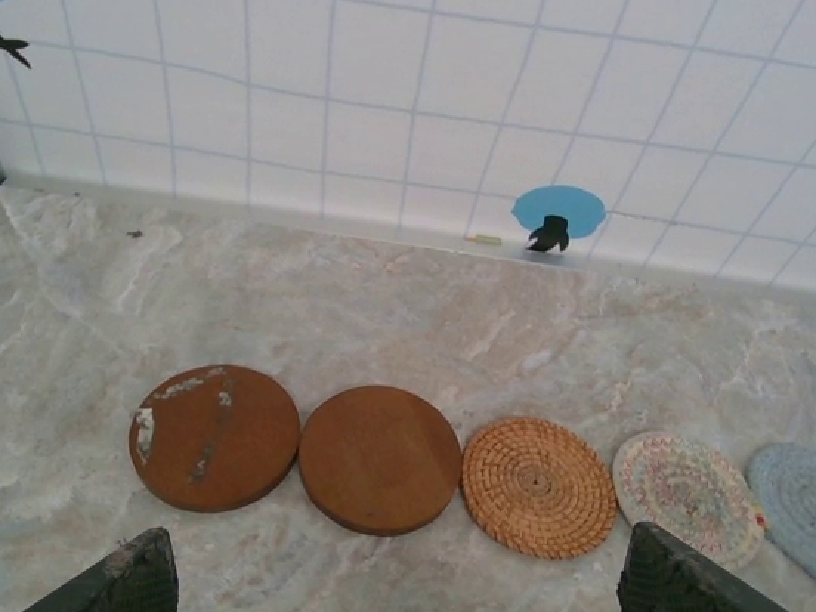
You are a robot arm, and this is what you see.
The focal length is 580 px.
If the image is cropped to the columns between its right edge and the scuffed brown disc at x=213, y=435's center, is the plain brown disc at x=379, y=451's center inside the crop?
yes

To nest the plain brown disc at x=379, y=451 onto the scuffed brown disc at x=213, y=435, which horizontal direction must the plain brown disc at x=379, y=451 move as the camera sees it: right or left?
left

